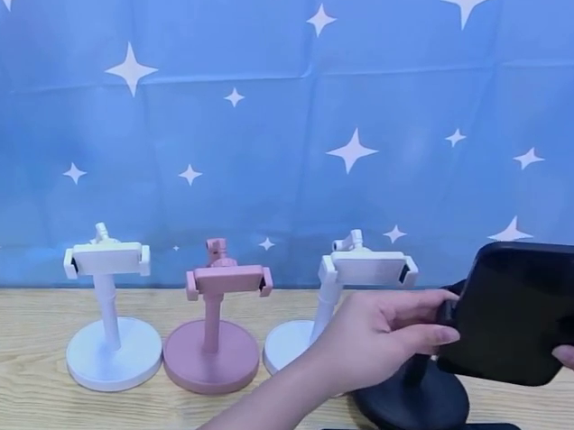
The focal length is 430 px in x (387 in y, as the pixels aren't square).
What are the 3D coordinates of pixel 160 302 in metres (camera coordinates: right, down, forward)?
(-0.195, 0.152, 0.637)

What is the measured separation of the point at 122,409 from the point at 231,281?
236 mm

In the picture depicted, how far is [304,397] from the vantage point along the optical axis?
0.291 metres

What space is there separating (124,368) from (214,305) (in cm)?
14.8

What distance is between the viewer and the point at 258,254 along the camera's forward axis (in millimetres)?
658

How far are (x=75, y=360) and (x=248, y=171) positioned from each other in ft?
1.173

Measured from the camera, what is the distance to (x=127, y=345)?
0.504m

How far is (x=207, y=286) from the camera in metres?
0.384

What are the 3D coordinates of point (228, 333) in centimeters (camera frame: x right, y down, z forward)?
(-7.5, 17.6, 55.5)

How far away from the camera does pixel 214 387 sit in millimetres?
473

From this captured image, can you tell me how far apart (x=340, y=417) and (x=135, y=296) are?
346mm

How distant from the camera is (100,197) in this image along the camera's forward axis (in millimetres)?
576

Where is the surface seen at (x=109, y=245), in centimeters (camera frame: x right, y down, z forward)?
(-15.9, 2.9, 36.4)

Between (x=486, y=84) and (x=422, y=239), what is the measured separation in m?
0.236

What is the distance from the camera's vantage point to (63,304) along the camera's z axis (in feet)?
1.917

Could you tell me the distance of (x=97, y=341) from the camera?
0.497 metres

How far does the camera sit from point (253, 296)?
68.2 centimetres

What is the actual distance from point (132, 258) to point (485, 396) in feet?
1.473
